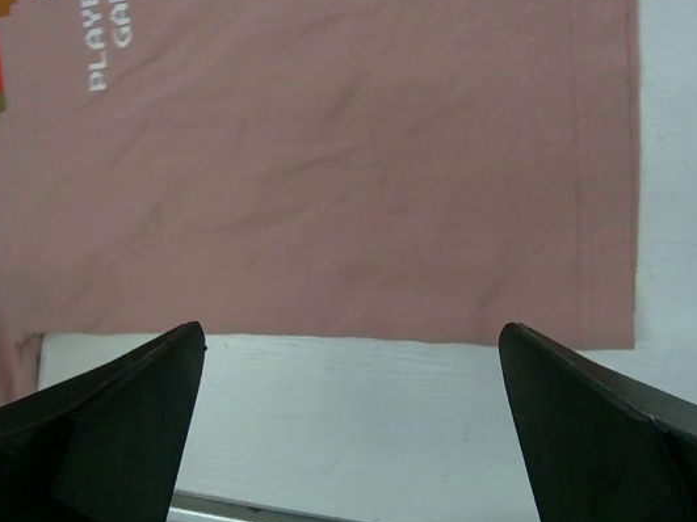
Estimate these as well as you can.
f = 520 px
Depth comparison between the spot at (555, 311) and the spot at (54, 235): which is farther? The spot at (54, 235).
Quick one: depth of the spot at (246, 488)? ~33.6 centimetres.
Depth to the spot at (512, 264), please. ~27.7 centimetres.
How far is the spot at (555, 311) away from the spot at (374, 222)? ~11.0 centimetres.
